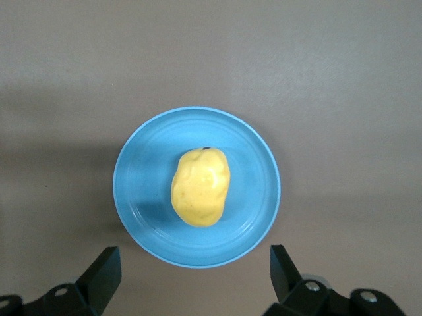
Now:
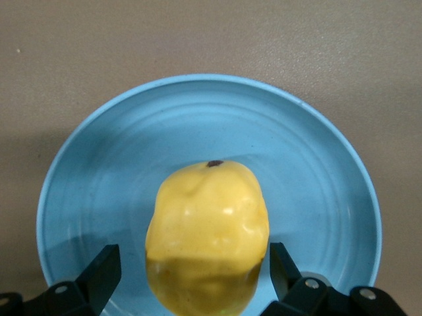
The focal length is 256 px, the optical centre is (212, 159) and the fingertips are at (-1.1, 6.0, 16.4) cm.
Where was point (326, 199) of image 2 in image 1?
[259, 172]
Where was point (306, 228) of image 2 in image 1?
[249, 186]
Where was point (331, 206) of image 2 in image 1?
[261, 176]
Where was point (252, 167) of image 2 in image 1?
[224, 152]
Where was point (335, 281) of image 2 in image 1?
[259, 213]
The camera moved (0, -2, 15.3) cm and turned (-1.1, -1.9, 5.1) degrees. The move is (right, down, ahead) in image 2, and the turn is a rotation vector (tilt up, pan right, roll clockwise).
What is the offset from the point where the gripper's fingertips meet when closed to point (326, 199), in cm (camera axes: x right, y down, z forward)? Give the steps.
Same point in image 1: (259, 172)
Lens distortion: small
Corrected for the turn = (259, 172) rotated by (1.1, 1.9, -5.1) degrees = (269, 163)
Shift in x = 269 - 326 = -57 px
Pixels from centre = 269 - 212 = 57 px
Depth = (focal length * move right - pixels from centre * move ahead) / shift = (256 * 0 - 57 * 15.3) / (-57) = (0 - 872.1) / (-57) = -872.1 / (-57) = 15.3 cm
Right of the camera = (x - centre x) * depth / focal length = (326 - 212) * 15.3 / 256 = 6.8 cm
Down from the camera = (y - centre y) * depth / focal length = (199 - 159) * 15.3 / 256 = 2.4 cm
Offset = (right, down, depth) - fingertips = (6.8, 2.4, 15.3) - (-1.1, 6.0, 16.4) = (7.9, -3.6, -1.1) cm
Would closing now pinch that exact spot? no
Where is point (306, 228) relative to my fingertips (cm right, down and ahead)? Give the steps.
Same point in image 1: (249, 186)
Lens distortion: small
Corrected for the turn = (249, 186) rotated by (1.1, 1.9, -5.1) degrees = (260, 177)
Shift in y = 177 - 228 = -51 px
Pixels from centre = 177 - 159 = 18 px
Depth = (focal length * move down - pixels from centre * move ahead) / shift = (256 * (-2) - 18 * 15.3) / (-51) = (-512 - 275.4) / (-51) = -787.4 / (-51) = 15.4 cm
Right of the camera = (x - centre x) * depth / focal length = (306 - 212) * 15.4 / 256 = 5.7 cm
Down from the camera = (y - centre y) * depth / focal length = (228 - 159) * 15.4 / 256 = 4.2 cm
Offset = (right, down, depth) - fingertips = (5.7, 4.2, 15.4) - (-1.1, 6.0, 16.4) = (6.8, -1.8, -1.0) cm
Would closing now pinch that exact spot? no
